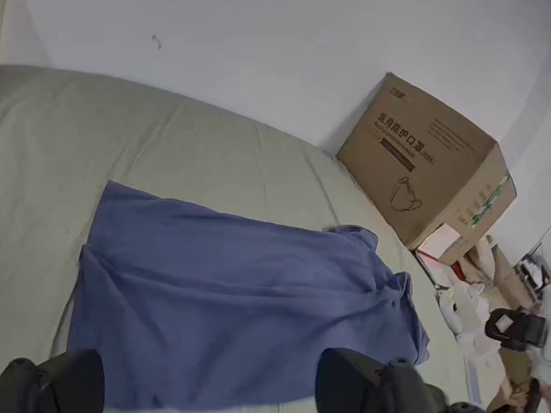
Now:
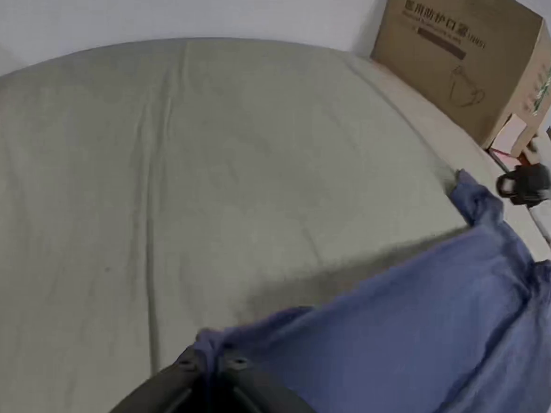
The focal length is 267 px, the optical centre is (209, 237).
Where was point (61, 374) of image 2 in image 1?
[14, 277]
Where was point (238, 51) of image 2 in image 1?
[219, 121]
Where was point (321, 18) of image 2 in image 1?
[301, 111]
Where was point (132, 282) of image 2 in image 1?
[79, 242]
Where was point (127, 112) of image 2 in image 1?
[115, 140]
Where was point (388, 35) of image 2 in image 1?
[356, 139]
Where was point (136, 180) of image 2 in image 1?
[103, 187]
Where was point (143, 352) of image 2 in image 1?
[70, 280]
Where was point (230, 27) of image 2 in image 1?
[223, 99]
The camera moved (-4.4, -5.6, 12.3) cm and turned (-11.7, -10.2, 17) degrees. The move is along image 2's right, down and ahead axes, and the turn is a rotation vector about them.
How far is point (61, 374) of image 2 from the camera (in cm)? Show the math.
In image 1: (14, 277)
Lens distortion: too large to triangulate
Depth by eye ≈ 16.2 cm
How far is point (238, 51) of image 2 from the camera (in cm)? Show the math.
In image 1: (219, 121)
Lens distortion: too large to triangulate
Depth by eye ≈ 58.8 cm
